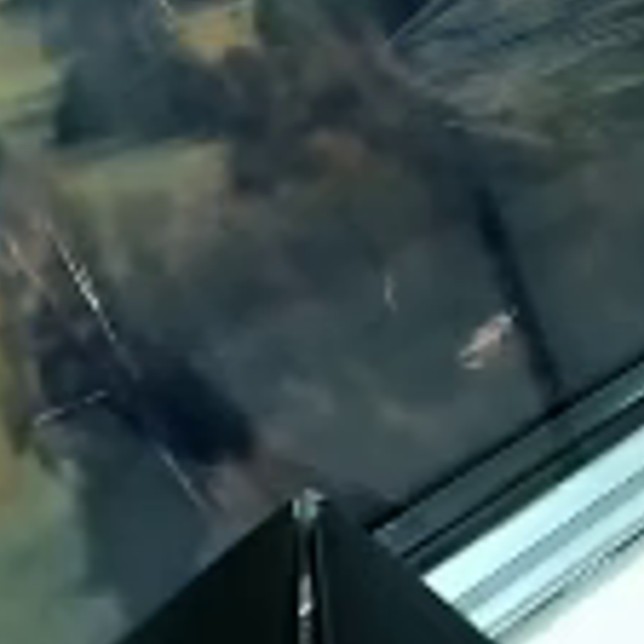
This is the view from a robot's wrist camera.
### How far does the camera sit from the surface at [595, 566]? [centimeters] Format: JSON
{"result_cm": 54.8}

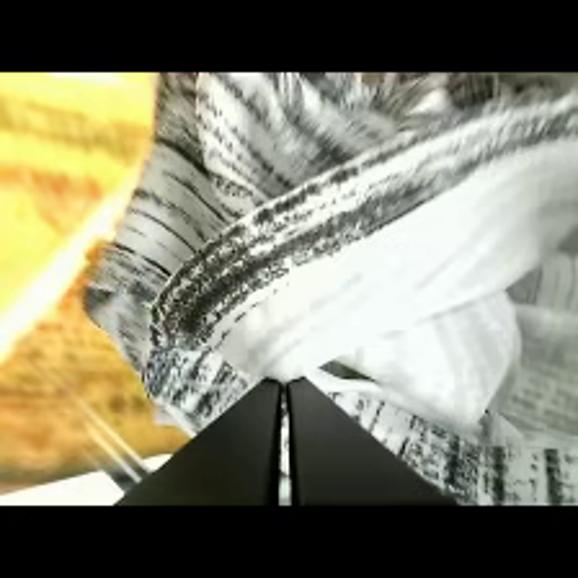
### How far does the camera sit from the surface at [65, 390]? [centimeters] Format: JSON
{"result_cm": 27.3}

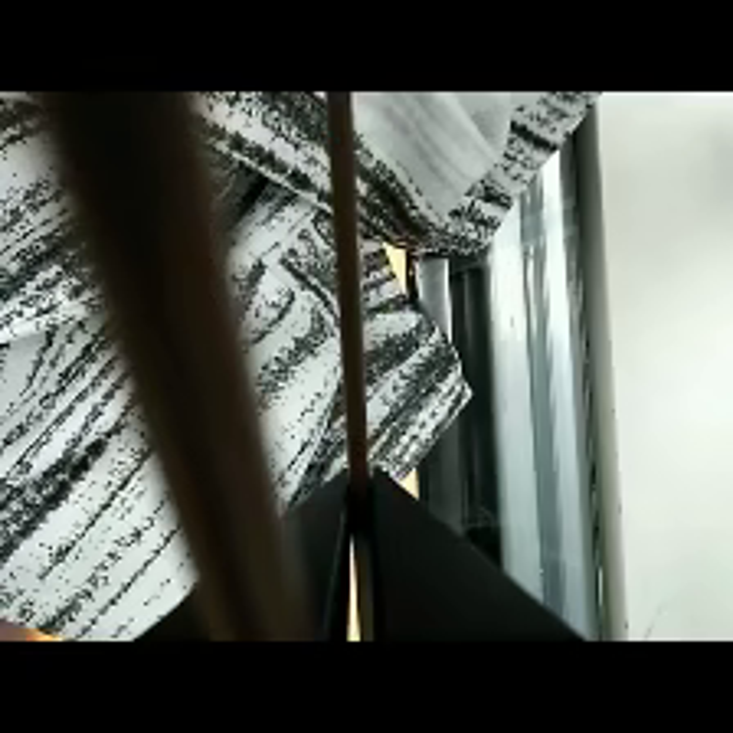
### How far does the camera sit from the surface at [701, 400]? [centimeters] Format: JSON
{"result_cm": 29.9}

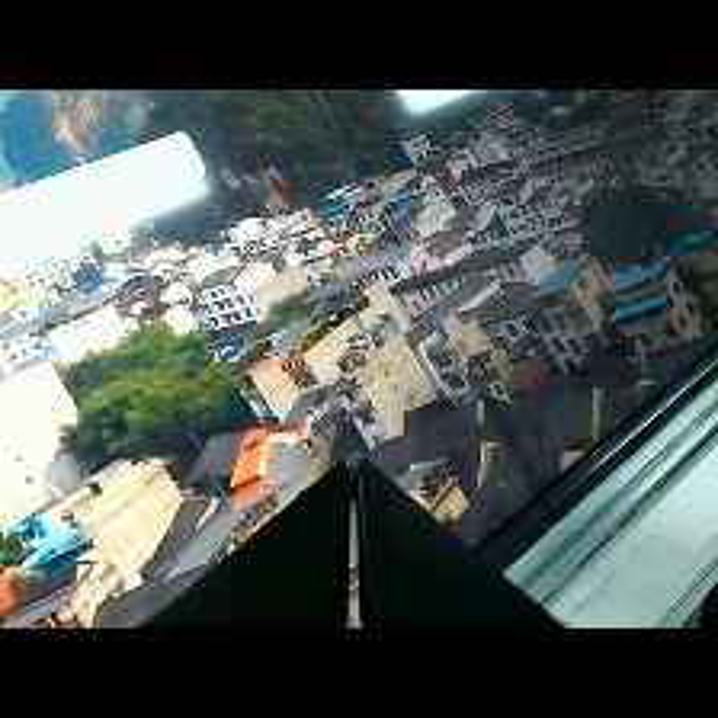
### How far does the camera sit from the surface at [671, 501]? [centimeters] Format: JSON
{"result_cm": 68.8}

